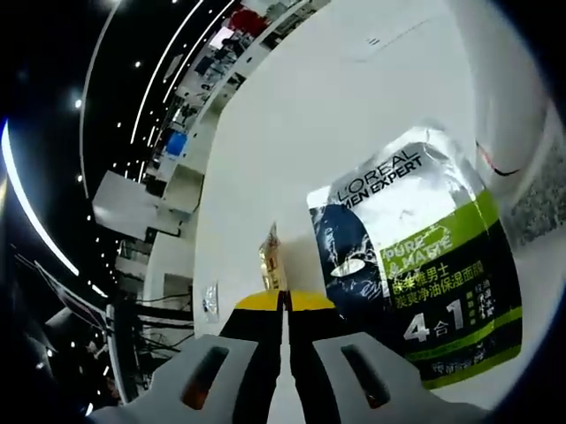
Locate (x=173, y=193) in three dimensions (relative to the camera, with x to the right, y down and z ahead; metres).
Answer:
(-2.024, -0.285, 2.993)

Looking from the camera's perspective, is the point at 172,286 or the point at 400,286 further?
the point at 172,286

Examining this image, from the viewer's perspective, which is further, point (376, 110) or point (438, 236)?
point (376, 110)

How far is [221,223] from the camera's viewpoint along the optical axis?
0.295 m

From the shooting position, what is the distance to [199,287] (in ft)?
0.978

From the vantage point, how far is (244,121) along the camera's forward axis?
1.278ft

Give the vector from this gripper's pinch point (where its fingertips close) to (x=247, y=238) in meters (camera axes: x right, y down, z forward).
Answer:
(-0.056, -0.019, 0.090)

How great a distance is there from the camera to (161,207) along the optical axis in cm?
332.3

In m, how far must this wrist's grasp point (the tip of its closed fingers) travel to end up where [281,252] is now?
0.044

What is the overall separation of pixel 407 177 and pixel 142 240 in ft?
15.966

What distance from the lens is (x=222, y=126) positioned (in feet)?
1.882

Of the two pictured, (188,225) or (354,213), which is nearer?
(354,213)

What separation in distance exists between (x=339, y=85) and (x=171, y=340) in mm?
1773

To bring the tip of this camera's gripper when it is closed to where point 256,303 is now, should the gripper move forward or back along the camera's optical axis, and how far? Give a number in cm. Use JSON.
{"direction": "back", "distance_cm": 3.8}

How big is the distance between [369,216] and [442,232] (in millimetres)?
50

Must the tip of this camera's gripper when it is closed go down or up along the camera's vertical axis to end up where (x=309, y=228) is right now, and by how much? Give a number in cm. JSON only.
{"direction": "up", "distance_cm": 3.9}

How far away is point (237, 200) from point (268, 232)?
10.5 centimetres

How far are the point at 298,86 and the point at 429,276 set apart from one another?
0.296m

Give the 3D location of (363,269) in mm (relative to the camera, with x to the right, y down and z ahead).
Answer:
(48, 37, 103)

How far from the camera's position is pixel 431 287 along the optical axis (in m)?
0.067

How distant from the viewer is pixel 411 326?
2.60 inches

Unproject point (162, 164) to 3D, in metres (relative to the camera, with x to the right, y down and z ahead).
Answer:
(-2.048, -0.736, 2.597)

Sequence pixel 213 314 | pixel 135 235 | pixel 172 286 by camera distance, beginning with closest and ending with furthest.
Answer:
pixel 213 314 → pixel 172 286 → pixel 135 235

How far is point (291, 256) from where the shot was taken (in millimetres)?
155

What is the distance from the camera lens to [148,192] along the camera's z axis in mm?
2737

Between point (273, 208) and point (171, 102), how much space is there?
5823 millimetres

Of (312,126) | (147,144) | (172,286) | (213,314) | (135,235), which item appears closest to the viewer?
(312,126)
